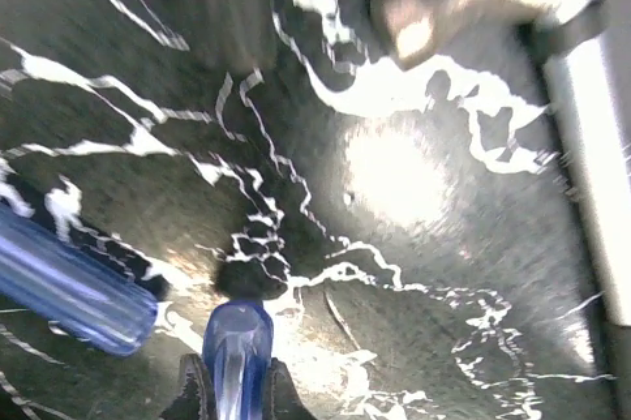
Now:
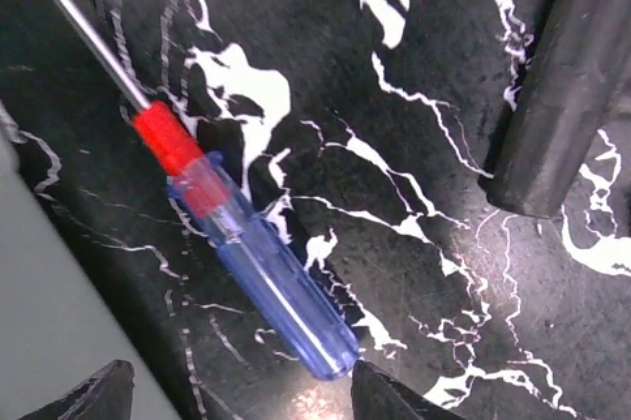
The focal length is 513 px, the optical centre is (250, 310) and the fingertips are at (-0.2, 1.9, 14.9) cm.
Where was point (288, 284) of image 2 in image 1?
[43, 260]
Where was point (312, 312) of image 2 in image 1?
[84, 282]
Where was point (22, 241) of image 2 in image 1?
out of view
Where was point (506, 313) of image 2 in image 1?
[297, 202]
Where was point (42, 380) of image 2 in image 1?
out of view
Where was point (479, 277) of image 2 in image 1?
[247, 171]
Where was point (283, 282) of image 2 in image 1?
[36, 260]
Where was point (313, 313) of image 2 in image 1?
[86, 283]
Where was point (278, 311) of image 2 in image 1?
[38, 294]
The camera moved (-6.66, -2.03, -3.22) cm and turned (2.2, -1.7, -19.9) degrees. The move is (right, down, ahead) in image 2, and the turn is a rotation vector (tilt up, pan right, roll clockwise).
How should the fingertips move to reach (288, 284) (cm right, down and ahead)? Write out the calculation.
Match in image 1: (43, 260)
Lens distortion: small
Corrected for the turn = (43, 260) rotated by (-2.2, 1.7, 19.9) degrees = (87, 216)
Disparity in x = 87 - 288 = -201 px
Pixels from centre = 87 - 250 = -163 px
Depth = (focal length * move right - pixels from centre * move ahead) / disparity = (513 * (-6.66) - (-163) * (-3.22)) / (-201) = (-3416.58 - 524.86) / (-201) = -3941.44 / (-201) = 19.6 cm
Right of the camera = (x - centre x) * depth / focal length = (288 - 250) * 19.6 / 513 = 1.5 cm
Down from the camera = (y - centre y) * depth / focal length = (284 - 310) * 19.6 / 513 = -1.0 cm
Offset = (right, down, depth) - fingertips = (1.5, -1.0, 19.6) - (-0.2, 1.9, 14.9) = (1.7, -2.9, 4.7) cm
Between the fingers? no
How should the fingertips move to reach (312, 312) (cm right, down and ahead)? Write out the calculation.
Match in image 1: (84, 282)
Lens distortion: small
Corrected for the turn = (84, 282) rotated by (-2.2, 1.7, 19.9) degrees = (117, 250)
Disparity in x = 117 - 312 = -195 px
Pixels from centre = 117 - 250 = -133 px
Depth = (focal length * move right - pixels from centre * move ahead) / disparity = (513 * (-6.66) - (-133) * (-3.22)) / (-195) = (-3416.58 - 428.26) / (-195) = -3844.84 / (-195) = 19.7 cm
Right of the camera = (x - centre x) * depth / focal length = (312 - 250) * 19.7 / 513 = 2.4 cm
Down from the camera = (y - centre y) * depth / focal length = (312 - 310) * 19.7 / 513 = 0.1 cm
Offset = (right, down, depth) - fingertips = (2.4, 0.1, 19.7) - (-0.2, 1.9, 14.9) = (2.6, -1.8, 4.8) cm
Between the fingers? no
